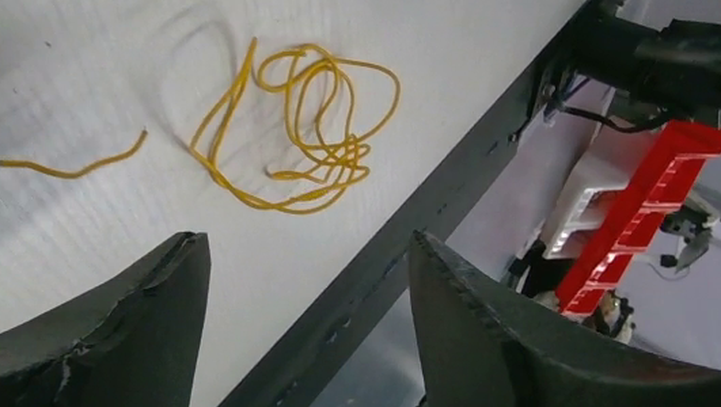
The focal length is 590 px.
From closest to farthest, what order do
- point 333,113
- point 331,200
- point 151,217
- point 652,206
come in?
point 151,217 < point 333,113 < point 331,200 < point 652,206

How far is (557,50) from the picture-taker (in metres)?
0.546

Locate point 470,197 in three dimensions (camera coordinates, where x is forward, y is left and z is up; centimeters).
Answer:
(56.1, -9.9, 0.7)

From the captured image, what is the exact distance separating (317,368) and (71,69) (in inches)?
12.89

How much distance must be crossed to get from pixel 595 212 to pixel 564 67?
0.544 meters

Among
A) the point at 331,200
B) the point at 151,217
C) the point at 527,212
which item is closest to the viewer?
the point at 151,217

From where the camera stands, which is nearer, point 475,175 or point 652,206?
point 475,175

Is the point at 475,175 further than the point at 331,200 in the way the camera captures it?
Yes

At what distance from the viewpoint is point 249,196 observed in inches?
9.36

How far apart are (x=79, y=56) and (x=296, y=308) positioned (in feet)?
0.747

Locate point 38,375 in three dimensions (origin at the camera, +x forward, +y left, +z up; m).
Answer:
(0.060, 0.034, -0.018)

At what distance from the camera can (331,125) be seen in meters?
0.279

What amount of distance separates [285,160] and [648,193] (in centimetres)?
86.3

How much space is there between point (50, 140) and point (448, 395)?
124 millimetres

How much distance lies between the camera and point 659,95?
55.8 cm

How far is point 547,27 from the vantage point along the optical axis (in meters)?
0.494

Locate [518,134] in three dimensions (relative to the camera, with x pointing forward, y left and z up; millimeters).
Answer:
(590, -151, 68)

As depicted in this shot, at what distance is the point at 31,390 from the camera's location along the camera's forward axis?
56mm

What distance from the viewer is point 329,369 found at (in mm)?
463

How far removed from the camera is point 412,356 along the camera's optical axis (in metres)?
0.707

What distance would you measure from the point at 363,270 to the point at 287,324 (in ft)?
0.274

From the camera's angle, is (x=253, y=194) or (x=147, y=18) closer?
(x=147, y=18)

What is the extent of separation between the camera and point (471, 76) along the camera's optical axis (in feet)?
1.319
